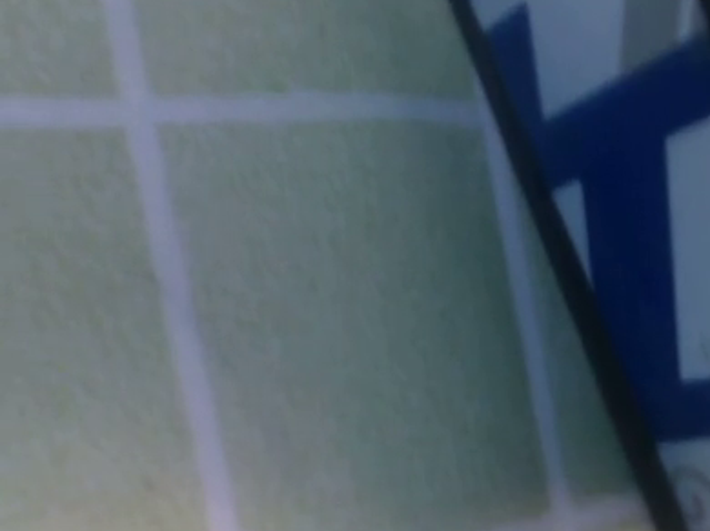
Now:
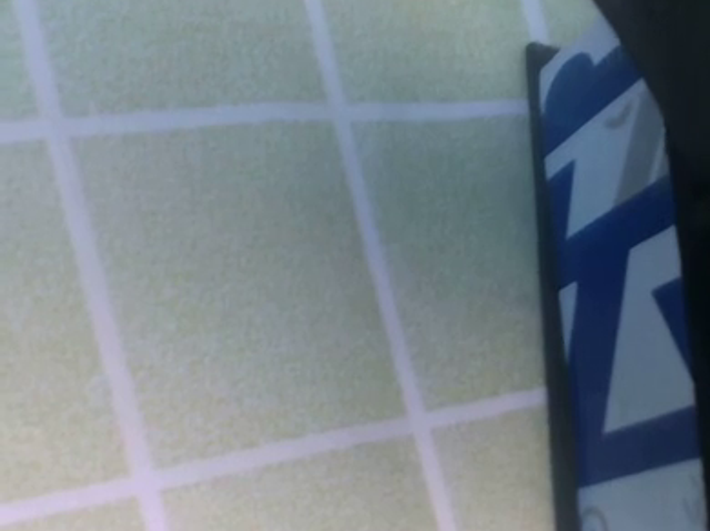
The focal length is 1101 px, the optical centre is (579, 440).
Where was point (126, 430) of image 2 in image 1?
[118, 40]
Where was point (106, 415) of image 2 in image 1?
[92, 14]
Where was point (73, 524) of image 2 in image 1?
[39, 152]
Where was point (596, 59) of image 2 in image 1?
out of view
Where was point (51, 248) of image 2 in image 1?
out of view
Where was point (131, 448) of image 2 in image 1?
[124, 66]
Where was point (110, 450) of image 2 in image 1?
[94, 62]
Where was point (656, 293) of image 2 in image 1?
moved
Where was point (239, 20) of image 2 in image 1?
out of view
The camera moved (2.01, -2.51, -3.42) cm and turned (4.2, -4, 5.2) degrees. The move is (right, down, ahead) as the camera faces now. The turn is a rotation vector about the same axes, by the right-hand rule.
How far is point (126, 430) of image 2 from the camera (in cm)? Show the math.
In image 1: (118, 40)
Lens distortion: small
Without the rotation = (118, 40) rotated by (-4.2, 4, -5.2) degrees = (186, 176)
Parallax in y = 176 - 430 = -254 px
Pixels from centre = 176 - 440 = -264 px
Depth = (focal length · move down - pixels from centre · move ahead) / parallax = (1101 · (-2.51) - (-264) · (-3.42)) / (-254) = (-2763.51 - 902.88) / (-254) = -3666.39 / (-254) = 14.4 cm
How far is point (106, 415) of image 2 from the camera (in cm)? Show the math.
In image 1: (92, 14)
Lens distortion: small
Without the rotation = (92, 14) rotated by (-4.2, 4, -5.2) degrees = (160, 155)
Parallax in y = 155 - 415 = -260 px
Pixels from centre = 155 - 440 = -285 px
Depth = (focal length · move down - pixels from centre · move ahead) / parallax = (1101 · (-2.51) - (-285) · (-3.42)) / (-260) = (-2763.51 - 974.7) / (-260) = -3738.21 / (-260) = 14.4 cm
